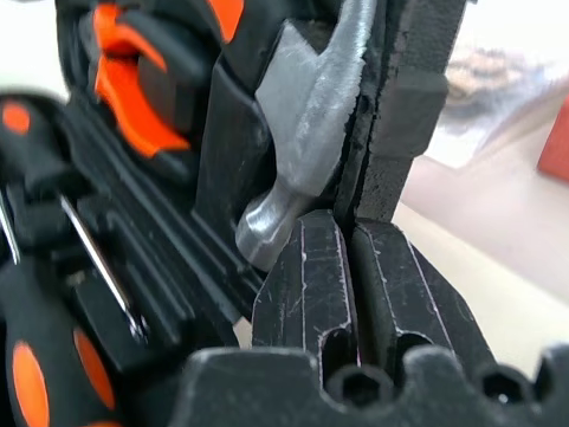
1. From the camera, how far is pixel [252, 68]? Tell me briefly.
Maybe 11.0 centimeters.
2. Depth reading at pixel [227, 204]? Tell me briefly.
Its depth is about 13.3 centimeters.
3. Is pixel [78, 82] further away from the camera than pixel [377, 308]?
Yes
